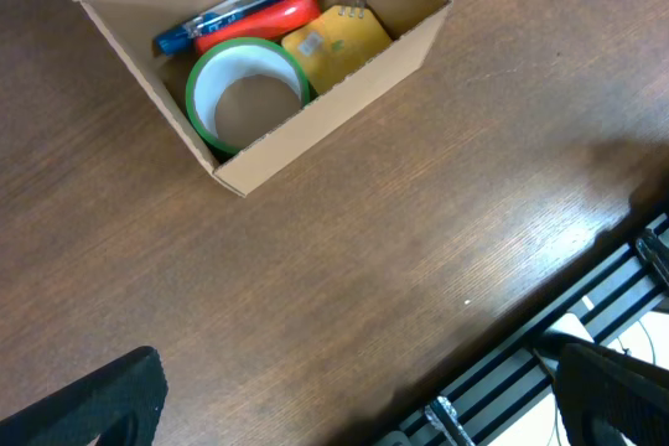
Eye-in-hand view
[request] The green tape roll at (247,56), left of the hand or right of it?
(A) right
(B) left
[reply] B
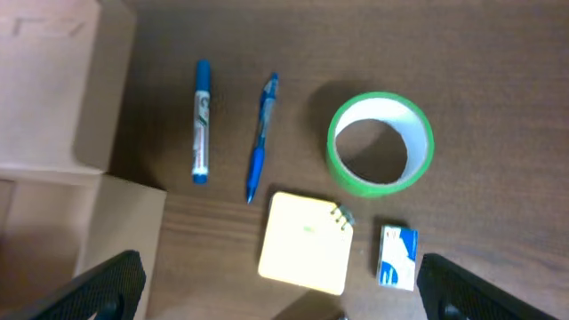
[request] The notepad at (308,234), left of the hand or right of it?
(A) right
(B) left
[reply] A
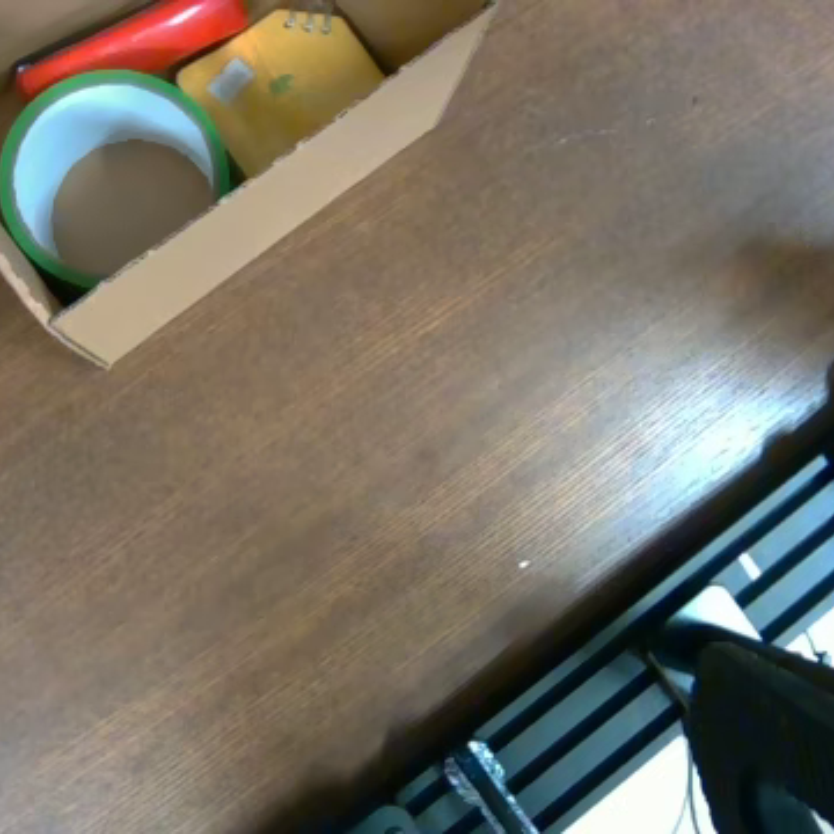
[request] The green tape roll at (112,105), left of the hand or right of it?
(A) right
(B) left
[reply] B
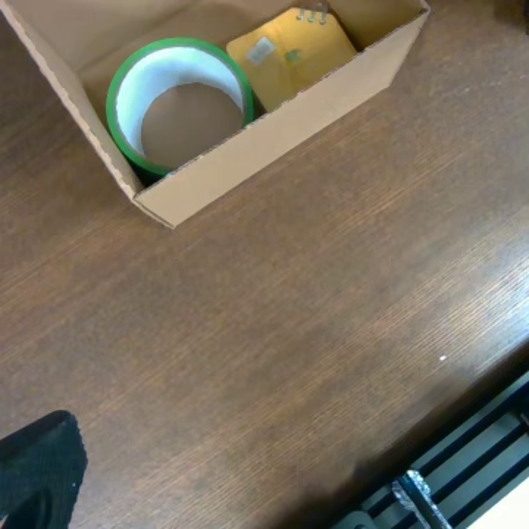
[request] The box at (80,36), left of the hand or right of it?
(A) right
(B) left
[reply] B
